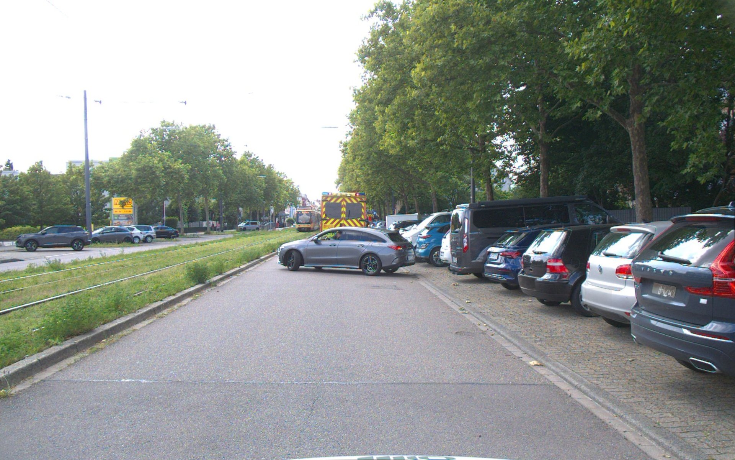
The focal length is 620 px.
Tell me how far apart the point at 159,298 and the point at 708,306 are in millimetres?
9137

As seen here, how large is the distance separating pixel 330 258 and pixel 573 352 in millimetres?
12696

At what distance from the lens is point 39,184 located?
5595 centimetres

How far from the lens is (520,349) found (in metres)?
7.97

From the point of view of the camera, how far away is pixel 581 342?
805 cm

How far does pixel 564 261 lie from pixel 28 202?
2129 inches

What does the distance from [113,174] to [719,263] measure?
5616 cm

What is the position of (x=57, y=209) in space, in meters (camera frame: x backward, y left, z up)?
(-53.66, 27.41, 1.37)

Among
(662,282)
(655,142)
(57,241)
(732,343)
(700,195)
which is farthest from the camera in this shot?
(57,241)

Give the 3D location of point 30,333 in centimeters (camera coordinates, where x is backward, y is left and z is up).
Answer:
(-781, 434, -129)

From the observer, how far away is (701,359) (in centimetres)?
505

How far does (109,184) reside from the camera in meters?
54.5

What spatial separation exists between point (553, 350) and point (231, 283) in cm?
990

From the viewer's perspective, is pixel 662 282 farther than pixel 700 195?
No

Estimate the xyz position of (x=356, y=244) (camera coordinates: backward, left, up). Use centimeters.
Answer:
(-1929, 54, -55)

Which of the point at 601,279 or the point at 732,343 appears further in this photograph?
the point at 601,279

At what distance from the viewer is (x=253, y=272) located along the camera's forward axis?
19.0 metres

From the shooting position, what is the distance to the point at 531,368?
6.86 m

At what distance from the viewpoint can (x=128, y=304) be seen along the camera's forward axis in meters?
9.65

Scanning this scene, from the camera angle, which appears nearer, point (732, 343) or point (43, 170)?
point (732, 343)

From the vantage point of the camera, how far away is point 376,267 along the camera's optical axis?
19.1 m

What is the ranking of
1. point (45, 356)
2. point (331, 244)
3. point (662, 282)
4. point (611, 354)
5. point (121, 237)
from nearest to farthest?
point (662, 282)
point (45, 356)
point (611, 354)
point (331, 244)
point (121, 237)

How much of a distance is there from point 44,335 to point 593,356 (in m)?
6.63
